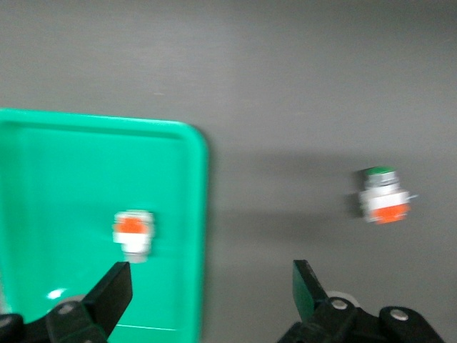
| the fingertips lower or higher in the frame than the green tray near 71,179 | lower |
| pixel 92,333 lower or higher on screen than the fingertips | lower |
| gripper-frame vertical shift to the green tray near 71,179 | up: 3.8cm |
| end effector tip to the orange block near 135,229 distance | 20.3cm |
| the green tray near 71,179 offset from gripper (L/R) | left: 19.7cm |
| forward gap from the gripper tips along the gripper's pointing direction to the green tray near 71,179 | 19.6cm |
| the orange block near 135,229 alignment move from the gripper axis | left: 10.6cm, down: 2.0cm |
